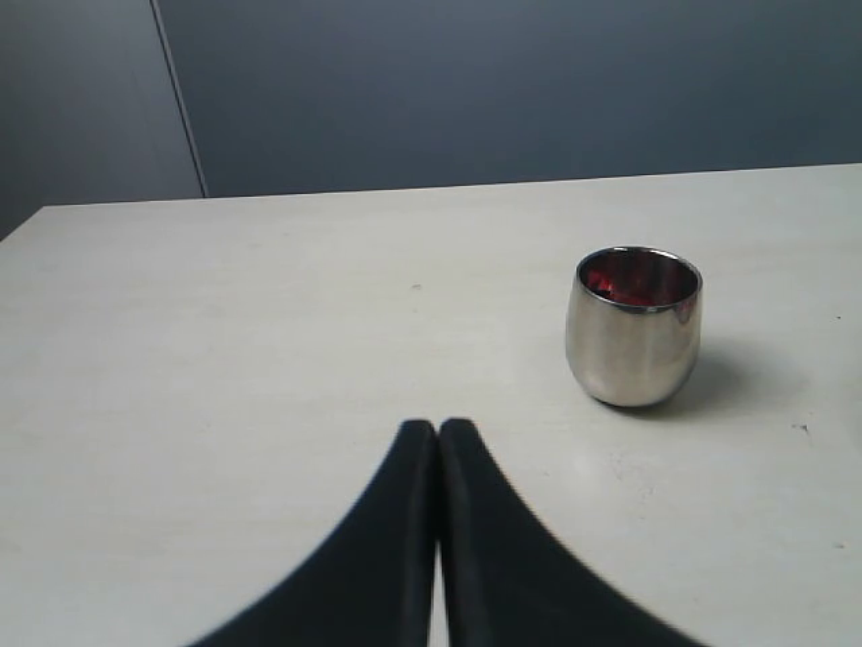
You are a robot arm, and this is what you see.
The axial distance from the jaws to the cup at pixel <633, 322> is 24 centimeters.
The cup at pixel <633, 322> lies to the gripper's right.
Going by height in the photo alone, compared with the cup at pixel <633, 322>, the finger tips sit lower.
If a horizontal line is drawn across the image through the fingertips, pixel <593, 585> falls below it.
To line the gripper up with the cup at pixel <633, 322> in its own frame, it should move 11 centimeters to the right and 7 centimeters down.
